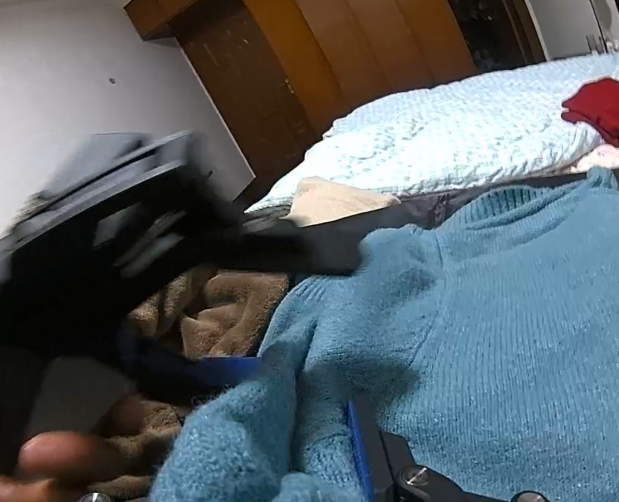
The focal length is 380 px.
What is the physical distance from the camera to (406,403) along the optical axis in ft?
0.41

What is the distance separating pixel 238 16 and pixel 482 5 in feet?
8.27

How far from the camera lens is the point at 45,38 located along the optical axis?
1.93 m

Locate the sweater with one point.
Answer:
[520, 340]

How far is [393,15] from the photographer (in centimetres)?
252.8

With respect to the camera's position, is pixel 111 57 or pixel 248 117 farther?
pixel 248 117

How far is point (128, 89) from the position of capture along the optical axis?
2639 mm

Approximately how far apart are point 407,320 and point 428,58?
10.177ft

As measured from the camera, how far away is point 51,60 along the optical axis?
1972 mm

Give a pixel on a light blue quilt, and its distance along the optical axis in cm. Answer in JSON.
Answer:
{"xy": [461, 127], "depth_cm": 106.0}

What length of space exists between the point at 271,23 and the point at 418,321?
323.1 cm

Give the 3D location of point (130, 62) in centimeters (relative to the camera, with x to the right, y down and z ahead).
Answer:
(-151.9, -169.7, 272.6)

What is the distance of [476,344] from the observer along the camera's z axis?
0.14 meters

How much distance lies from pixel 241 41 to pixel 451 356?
3.86 meters

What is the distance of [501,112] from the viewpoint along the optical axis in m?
1.07

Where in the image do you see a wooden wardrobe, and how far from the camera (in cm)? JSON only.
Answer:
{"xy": [318, 16], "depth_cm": 263.4}

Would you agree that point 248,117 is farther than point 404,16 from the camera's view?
Yes

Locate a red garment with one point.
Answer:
(612,112)

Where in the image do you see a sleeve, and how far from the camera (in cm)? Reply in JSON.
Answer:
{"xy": [257, 494], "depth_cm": 6.0}

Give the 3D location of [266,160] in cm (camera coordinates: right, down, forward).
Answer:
(-45.0, -97.2, 395.3)

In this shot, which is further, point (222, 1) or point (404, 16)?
point (222, 1)

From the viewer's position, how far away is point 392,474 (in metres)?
0.07
